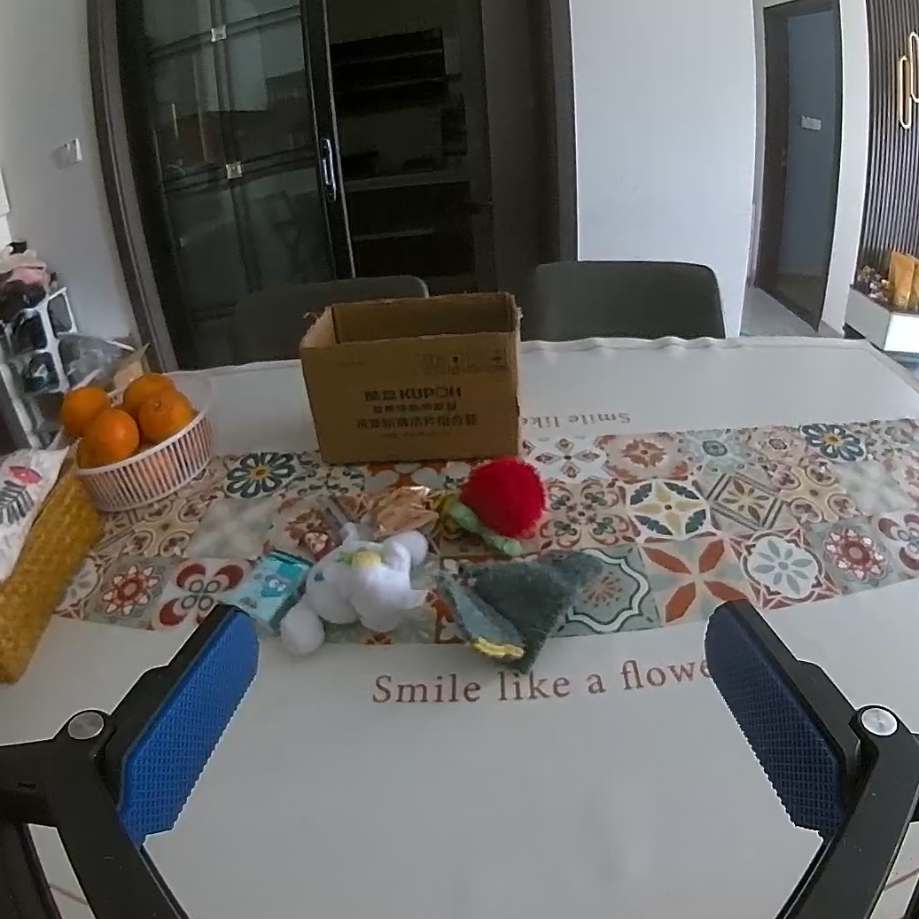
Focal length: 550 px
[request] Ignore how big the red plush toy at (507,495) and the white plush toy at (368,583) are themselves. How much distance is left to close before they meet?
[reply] 48 mm
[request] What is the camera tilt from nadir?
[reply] 55°
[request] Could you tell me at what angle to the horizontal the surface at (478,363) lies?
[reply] 89°
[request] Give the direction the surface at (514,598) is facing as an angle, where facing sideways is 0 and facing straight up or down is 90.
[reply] 62°
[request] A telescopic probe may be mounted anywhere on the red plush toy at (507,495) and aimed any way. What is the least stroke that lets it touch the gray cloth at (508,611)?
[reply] 54 mm
